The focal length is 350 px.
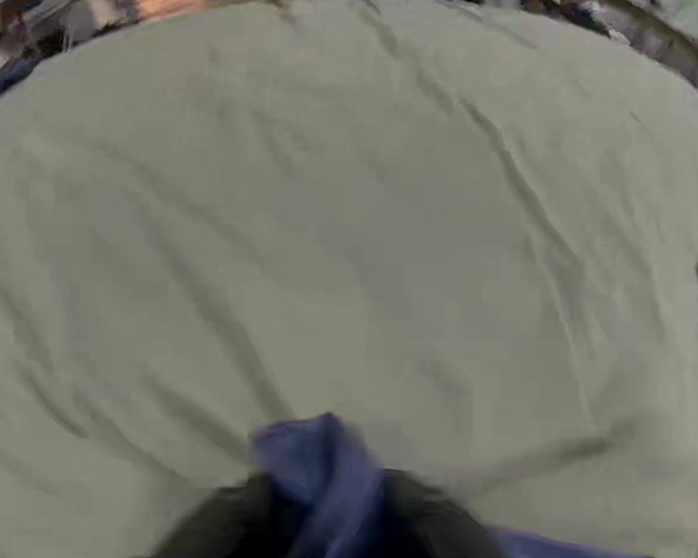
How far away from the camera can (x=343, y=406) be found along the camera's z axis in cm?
12.0

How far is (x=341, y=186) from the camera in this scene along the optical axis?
0.186m

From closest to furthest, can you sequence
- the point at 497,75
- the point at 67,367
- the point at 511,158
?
the point at 67,367, the point at 511,158, the point at 497,75

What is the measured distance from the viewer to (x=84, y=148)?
0.219 metres

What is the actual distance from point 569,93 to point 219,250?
1.317 feet

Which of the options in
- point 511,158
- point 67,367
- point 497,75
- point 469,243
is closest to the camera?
point 67,367

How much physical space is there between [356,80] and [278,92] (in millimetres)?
68

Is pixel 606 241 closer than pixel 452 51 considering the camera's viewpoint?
Yes

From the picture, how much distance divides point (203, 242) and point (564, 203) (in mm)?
212

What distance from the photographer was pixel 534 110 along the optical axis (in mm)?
266

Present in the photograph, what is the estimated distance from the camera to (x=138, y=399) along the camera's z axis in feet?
0.375

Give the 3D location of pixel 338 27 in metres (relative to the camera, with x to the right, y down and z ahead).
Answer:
(-0.009, -0.339, 0.391)

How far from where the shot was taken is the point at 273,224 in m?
0.168

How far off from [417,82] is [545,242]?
191 mm

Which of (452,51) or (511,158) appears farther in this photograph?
(452,51)

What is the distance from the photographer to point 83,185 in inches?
7.48

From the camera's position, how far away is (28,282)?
14.3 cm

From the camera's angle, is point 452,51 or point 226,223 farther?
point 452,51

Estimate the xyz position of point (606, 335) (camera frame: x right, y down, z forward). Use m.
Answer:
(0.130, 0.024, 0.143)

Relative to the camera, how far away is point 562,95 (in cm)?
30.3

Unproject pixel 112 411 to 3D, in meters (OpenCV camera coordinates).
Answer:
(-0.095, 0.051, 0.110)

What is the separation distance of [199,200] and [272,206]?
44 millimetres

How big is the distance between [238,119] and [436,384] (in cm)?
21.9
